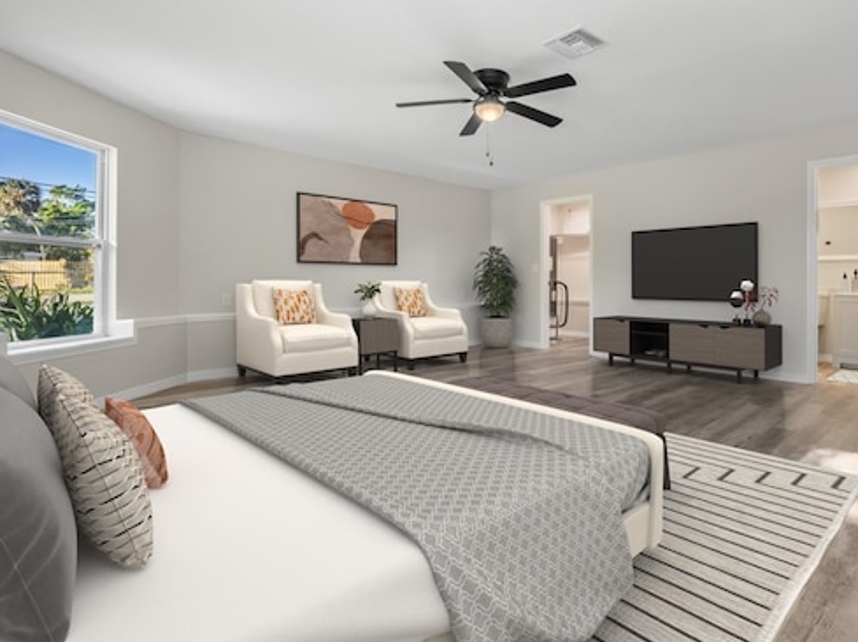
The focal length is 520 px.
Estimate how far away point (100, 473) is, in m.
0.918
